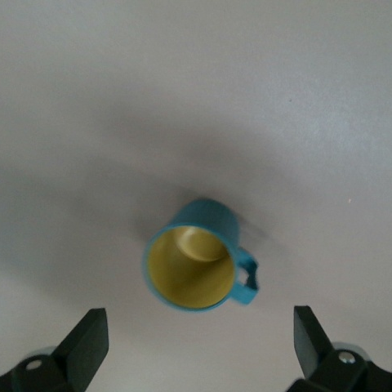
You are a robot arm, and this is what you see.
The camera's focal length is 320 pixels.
Where does the cup at <195, 261> sit laterally compared with the fingertips? Roughly 16 millimeters to the left for the cup at <195, 261>.
How far must I push the gripper forward so the fingertips line up with the cup at <195, 261>? About 184 millimeters along the axis.
